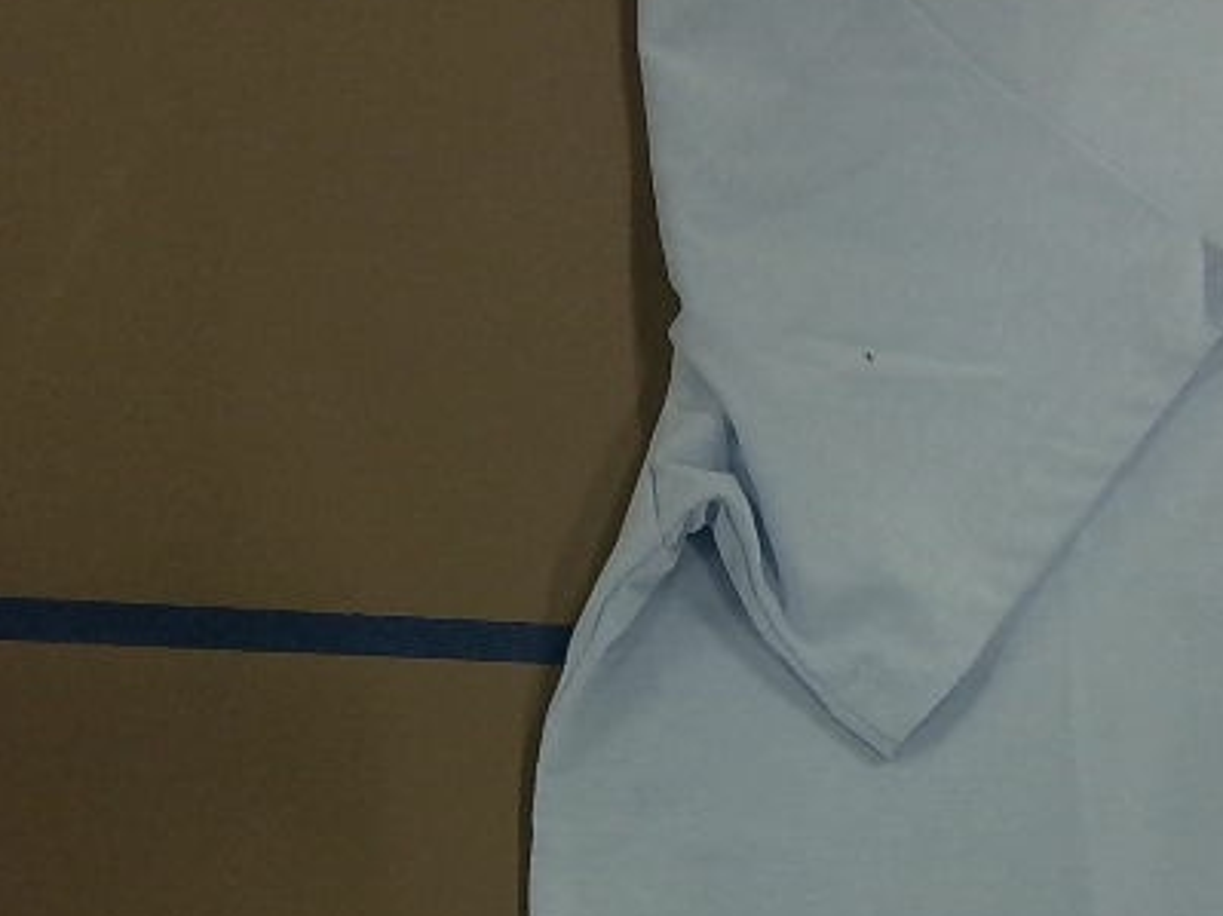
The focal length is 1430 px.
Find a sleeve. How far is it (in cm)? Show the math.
Pixel: (936, 326)
Edge pixels: (680, 311), (1196, 364)
Span in the image = √((1196 − 680)² + (364 − 311)²) = 519 px
Actual span ≈ 14.5 cm
Distance from the camera = focal length × actual span ÷ span in the image = 1430 × 14.5 ÷ 519 = 40.0 cm
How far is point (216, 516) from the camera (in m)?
0.333
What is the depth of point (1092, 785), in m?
0.360
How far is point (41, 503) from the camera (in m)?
0.326
